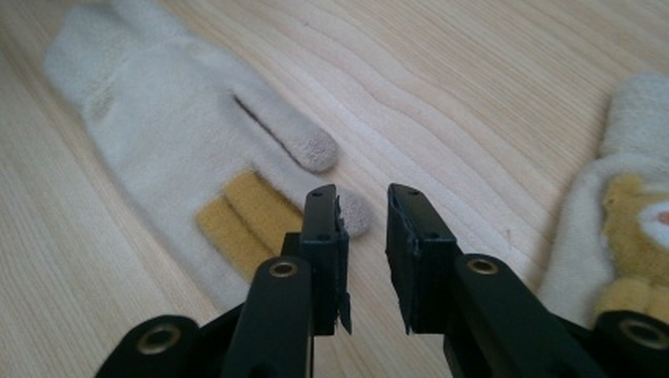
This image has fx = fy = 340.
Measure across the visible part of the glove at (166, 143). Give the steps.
Physical size ≈ 8.9 cm
Endpoints: (126, 191), (237, 60)
Apparent size = √((237 − 126)² + (191 − 60)²) = 172 px
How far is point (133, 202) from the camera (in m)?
0.165
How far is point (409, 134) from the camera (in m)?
0.181
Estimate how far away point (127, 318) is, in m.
0.152
